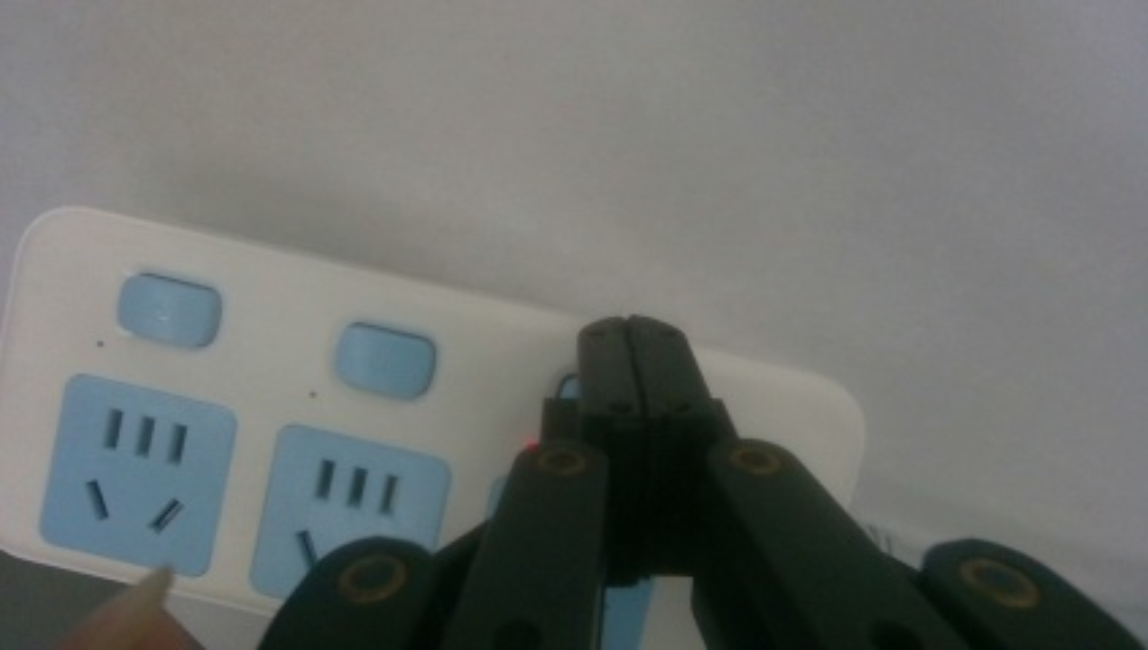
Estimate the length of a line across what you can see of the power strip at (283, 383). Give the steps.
True size ≈ 6.8 cm
Opposite edges: (235, 604), (311, 258)
Apparent size = √((311 − 235)² + (604 − 258)²) = 354 px
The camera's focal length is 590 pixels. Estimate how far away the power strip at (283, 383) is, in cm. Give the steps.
Distance from the camera = focal length × true size ÷ apparent size = 590 × 6.8 ÷ 354 = 11.3 cm
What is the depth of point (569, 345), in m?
0.112
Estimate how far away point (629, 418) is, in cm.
7.7
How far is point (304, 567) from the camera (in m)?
0.112
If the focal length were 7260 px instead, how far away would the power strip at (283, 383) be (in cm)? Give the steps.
Distance from the camera = focal length × true size ÷ apparent size = 7260 × 6.8 ÷ 354 = 139.5 cm
